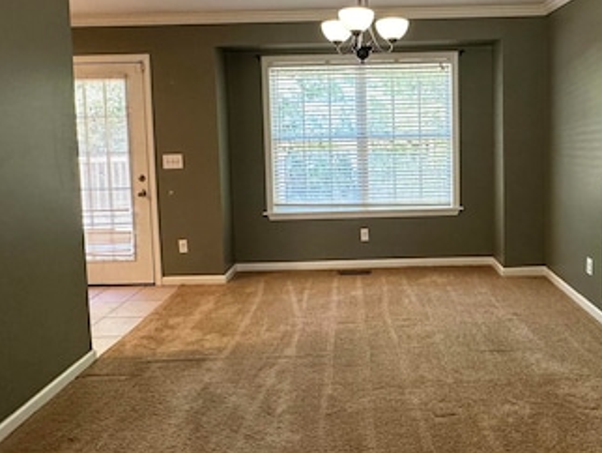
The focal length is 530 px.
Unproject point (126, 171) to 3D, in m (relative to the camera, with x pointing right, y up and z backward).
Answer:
(-1.60, 0.55, -5.19)

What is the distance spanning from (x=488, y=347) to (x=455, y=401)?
741 mm

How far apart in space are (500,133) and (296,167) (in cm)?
203

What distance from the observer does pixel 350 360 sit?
11.1ft

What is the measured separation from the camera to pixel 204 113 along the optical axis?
494cm

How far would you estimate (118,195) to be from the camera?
5256mm

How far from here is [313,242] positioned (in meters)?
5.49

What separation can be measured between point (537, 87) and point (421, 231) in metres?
1.81

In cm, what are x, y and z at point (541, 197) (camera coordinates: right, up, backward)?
(227, 27, -472)

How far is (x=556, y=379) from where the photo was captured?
293cm

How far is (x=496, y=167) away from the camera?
5.00 metres

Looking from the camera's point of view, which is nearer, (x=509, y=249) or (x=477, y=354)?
(x=477, y=354)

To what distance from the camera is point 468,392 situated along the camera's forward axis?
9.43 ft

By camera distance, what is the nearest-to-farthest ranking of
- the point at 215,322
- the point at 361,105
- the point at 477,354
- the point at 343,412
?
the point at 343,412 < the point at 477,354 < the point at 215,322 < the point at 361,105

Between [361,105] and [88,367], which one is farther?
[361,105]

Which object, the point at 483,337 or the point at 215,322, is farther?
the point at 215,322

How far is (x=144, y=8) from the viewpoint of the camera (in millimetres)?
4535

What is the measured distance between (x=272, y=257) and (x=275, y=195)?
633 mm

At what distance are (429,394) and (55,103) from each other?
2647mm

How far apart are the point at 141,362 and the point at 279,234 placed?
7.13ft

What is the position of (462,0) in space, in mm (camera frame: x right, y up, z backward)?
(1382, 1921, -4163)

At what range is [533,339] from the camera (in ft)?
11.4

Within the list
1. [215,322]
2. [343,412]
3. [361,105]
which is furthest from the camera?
[361,105]
